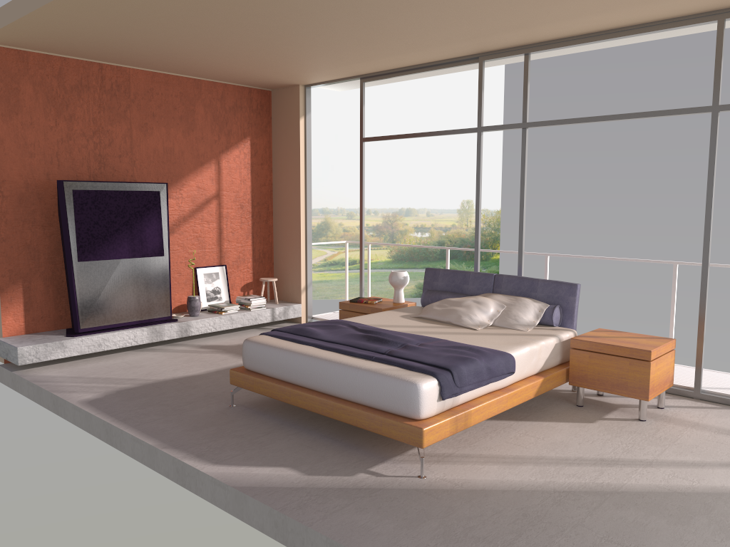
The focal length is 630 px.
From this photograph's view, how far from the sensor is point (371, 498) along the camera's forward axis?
3.54 metres

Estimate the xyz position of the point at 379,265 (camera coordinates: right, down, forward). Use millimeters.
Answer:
(597, -335, 25835)

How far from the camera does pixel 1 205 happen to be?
628 cm

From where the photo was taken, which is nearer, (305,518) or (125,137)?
(305,518)

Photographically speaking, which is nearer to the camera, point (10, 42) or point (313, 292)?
point (10, 42)

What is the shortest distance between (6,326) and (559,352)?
5363 mm

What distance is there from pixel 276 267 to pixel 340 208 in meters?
16.7

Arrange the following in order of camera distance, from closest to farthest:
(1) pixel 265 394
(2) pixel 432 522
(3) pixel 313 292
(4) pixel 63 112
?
1. (2) pixel 432 522
2. (1) pixel 265 394
3. (4) pixel 63 112
4. (3) pixel 313 292

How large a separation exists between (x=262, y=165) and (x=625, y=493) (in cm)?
637

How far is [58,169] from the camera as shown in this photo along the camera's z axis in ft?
21.8

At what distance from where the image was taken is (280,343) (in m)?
4.84

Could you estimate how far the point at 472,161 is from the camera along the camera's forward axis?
25856 millimetres

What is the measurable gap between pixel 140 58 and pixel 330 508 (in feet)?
17.6

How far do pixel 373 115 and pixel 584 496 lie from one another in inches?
900

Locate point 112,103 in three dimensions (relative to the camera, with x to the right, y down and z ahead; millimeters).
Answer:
(-2804, -1886, 7013)

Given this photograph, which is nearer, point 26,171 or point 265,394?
point 265,394

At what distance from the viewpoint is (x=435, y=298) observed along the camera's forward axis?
20.7 feet

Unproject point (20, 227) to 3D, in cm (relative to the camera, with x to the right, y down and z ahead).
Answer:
(-350, -47, 643)

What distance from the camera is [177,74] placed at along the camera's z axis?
7563mm

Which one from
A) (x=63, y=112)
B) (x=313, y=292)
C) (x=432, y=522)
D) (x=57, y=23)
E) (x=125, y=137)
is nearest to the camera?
(x=432, y=522)

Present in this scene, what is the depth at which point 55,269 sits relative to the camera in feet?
22.0

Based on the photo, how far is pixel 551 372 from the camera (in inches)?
198

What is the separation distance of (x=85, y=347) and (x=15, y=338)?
26.6 inches
